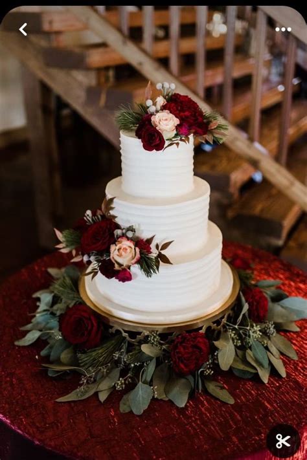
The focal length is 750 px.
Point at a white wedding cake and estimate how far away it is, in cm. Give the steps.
Pixel: (165, 218)
Edge pixels: (159, 152), (171, 323)
Apparent size = sqrt((171 - 159)^2 + (323 - 152)^2) = 171 px
True size: about 35.0 cm
Distance = focal length * true size / apparent size = 750 * 35.0 / 171 = 153.5 cm
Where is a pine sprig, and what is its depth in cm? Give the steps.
Pixel: (67, 291)
Edge pixels: (56, 281), (82, 303)
Apparent size = sqrt((82 - 56)^2 + (303 - 281)^2) = 34 px
True size: about 7.7 cm
Distance = focal length * true size / apparent size = 750 * 7.7 / 34 = 169.9 cm
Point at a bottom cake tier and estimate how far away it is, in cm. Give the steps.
Pixel: (168, 288)
Edge pixels: (97, 306), (230, 271)
Apparent size = sqrt((230 - 97)^2 + (306 - 271)^2) = 138 px
True size: about 28.4 cm
Distance = focal length * true size / apparent size = 750 * 28.4 / 138 = 154.3 cm
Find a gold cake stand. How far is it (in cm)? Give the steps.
Pixel: (163, 327)
Edge pixels: (90, 307), (232, 306)
Apparent size = sqrt((232 - 90)^2 + (307 - 306)^2) = 142 px
True size: about 29.0 cm
Distance = focal length * true size / apparent size = 750 * 29.0 / 142 = 153.2 cm
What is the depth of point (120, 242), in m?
1.455
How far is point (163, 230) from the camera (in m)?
1.496
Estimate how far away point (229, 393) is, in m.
1.452
